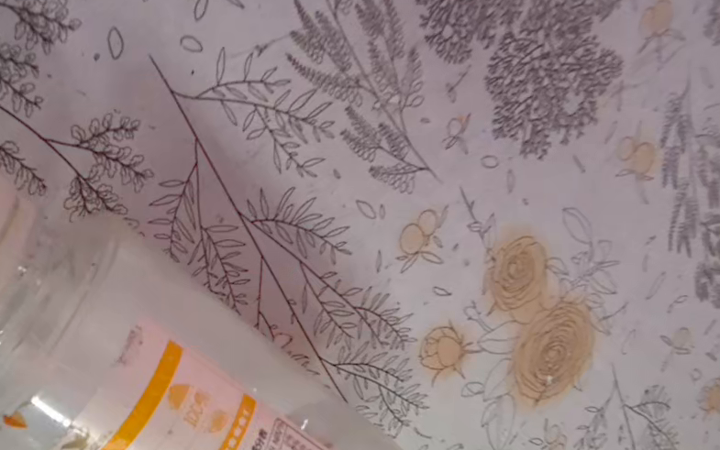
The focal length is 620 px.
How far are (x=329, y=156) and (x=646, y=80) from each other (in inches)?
5.30

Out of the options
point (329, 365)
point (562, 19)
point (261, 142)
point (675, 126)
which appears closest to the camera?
point (261, 142)

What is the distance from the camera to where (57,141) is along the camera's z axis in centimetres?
15.0

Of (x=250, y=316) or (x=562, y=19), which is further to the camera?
(x=562, y=19)

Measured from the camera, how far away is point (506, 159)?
0.771 feet

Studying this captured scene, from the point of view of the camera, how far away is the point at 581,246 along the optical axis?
0.27m

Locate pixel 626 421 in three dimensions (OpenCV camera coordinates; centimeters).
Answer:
(11.6, 8.5, 30.8)

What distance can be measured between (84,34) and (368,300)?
0.12m

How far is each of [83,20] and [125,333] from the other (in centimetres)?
8.0

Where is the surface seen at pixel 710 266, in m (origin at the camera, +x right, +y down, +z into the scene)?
(0.148, 0.019, 0.312)

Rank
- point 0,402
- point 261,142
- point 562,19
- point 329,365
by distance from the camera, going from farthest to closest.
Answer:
point 562,19 → point 329,365 → point 261,142 → point 0,402

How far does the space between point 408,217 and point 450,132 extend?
1.17 inches

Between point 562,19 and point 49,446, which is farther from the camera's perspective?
point 562,19

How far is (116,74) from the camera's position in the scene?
0.15 m

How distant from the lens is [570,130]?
24.9 cm

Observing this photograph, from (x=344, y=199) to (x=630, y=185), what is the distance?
129 millimetres

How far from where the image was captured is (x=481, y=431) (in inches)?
10.21

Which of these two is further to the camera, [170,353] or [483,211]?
[483,211]

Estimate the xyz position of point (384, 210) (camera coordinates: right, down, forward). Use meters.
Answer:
(0.006, -0.004, 0.212)

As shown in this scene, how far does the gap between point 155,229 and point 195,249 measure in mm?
14

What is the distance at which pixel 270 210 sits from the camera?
0.19 m

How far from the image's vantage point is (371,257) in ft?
0.70

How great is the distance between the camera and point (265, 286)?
0.632 ft
